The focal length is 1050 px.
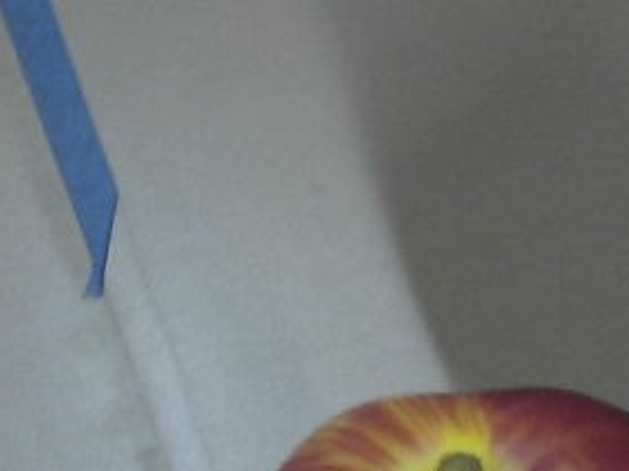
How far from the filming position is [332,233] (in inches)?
8.45

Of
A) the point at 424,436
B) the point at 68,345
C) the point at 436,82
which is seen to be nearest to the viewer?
the point at 424,436

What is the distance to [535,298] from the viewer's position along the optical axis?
0.697ft

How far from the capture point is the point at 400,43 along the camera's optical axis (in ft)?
0.668

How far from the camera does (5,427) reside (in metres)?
0.234

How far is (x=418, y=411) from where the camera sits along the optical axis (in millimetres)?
152

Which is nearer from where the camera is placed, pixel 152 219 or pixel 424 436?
pixel 424 436

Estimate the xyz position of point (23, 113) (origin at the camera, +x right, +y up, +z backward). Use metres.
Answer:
(-0.058, 0.024, -0.216)

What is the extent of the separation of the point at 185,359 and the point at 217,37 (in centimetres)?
6.8

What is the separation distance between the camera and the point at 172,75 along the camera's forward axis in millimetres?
211

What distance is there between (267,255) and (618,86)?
78 mm

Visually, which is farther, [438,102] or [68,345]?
[68,345]

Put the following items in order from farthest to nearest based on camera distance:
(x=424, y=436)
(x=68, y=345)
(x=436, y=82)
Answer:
1. (x=68, y=345)
2. (x=436, y=82)
3. (x=424, y=436)

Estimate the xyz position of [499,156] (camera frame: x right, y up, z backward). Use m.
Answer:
(0.037, 0.016, -0.206)

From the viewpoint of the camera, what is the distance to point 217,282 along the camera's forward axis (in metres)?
0.220

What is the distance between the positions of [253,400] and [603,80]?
3.87 inches

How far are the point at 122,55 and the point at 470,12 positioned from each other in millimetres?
68

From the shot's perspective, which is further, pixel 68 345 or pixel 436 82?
pixel 68 345

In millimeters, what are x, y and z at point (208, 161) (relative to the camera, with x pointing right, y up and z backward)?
(-21, 15, -214)

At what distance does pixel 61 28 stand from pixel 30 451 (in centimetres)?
9.2

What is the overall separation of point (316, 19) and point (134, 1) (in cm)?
3.5

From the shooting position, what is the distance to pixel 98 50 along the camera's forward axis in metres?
0.211

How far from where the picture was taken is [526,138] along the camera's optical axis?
0.205 m
